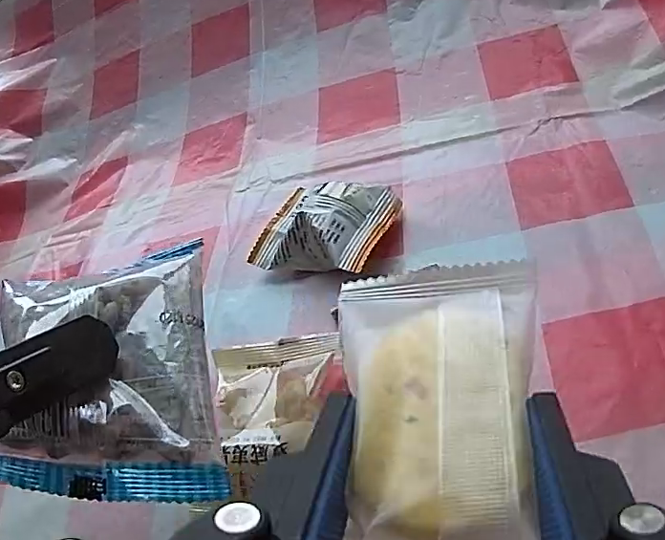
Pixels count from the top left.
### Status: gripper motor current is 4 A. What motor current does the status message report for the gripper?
The gripper motor current is 4 A.

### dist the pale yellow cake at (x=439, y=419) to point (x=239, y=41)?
40.7 centimetres

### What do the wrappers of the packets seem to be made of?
Thin plastic film

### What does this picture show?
Several small wrapped snack packets lie on a red and white checked cloth, with a gripper's jaws around one holding a pale yellow item.

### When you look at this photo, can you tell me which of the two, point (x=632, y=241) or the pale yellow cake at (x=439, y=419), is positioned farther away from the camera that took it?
point (x=632, y=241)

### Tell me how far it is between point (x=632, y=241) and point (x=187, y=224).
25.9 centimetres

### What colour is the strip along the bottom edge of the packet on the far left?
Blue

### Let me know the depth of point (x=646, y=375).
19.3 centimetres

